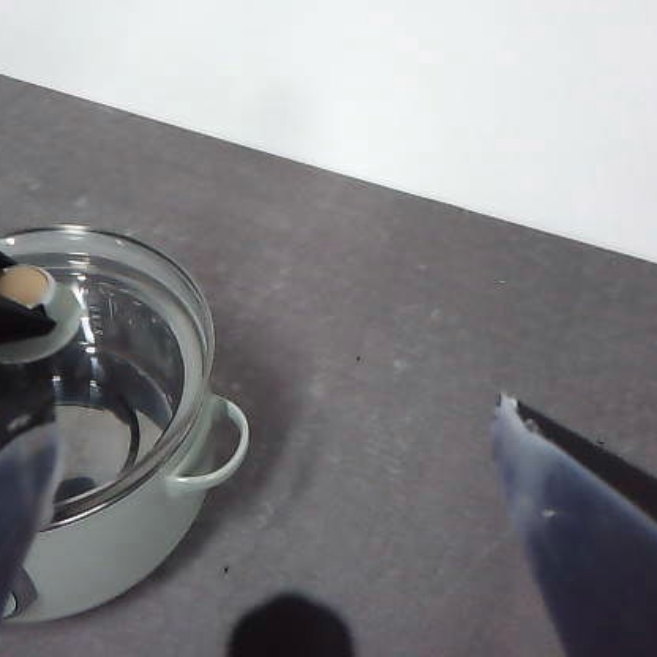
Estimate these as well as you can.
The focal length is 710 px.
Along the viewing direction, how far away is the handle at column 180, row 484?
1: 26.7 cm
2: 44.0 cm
2: 44.0 cm
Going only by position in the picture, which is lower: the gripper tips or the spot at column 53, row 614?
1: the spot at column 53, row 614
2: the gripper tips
1: the spot at column 53, row 614
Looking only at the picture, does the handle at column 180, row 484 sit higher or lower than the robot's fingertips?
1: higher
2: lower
2: lower
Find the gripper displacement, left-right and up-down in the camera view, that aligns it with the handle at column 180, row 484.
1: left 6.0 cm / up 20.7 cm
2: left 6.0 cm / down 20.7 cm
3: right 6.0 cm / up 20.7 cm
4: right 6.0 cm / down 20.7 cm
2: left 6.0 cm / down 20.7 cm
